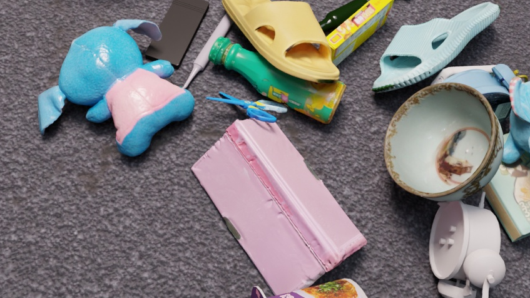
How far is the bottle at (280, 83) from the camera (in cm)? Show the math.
Opposite edges: (210, 49), (338, 104)
Physical span parallel to the image plane ≈ 21.2 cm
Span in pixels = √((338 − 210)² + (104 − 49)²) = 139 px
Focal length ≈ 570 px
Depth = focal length × physical span / span in pixels = 570 × 21.2 / 139 = 86.9 cm
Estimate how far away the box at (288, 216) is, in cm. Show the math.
Opposite edges: (224, 133), (327, 272)
Physical span parallel to the image plane ≈ 24.0 cm
Span in pixels = √((327 − 224)² + (272 − 133)²) = 173 px
Depth = focal length × physical span / span in pixels = 570 × 24.0 / 173 = 79.1 cm
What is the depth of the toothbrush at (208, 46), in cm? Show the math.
Opposite edges: (229, 17), (184, 88)
Physical span parallel to the image plane ≈ 13.4 cm
Span in pixels = √((229 − 184)² + (88 − 17)²) = 84 px
Depth = focal length × physical span / span in pixels = 570 × 13.4 / 84 = 90.9 cm
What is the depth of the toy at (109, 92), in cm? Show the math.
Opposite edges: (38, 99), (194, 99)
Physical span parallel to the image plane ≈ 22.3 cm
Span in pixels = 194 − 38 = 156 px
Depth = focal length × physical span / span in pixels = 570 × 22.3 / 156 = 81.5 cm
